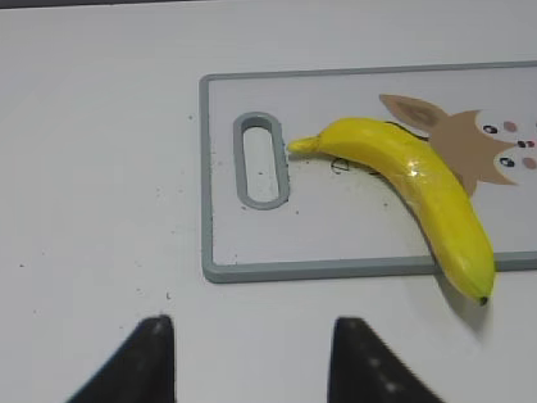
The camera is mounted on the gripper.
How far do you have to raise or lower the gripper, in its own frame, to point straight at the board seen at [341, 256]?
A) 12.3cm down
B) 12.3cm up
A

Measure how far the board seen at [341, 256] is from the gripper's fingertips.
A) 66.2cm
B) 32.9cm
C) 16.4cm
B

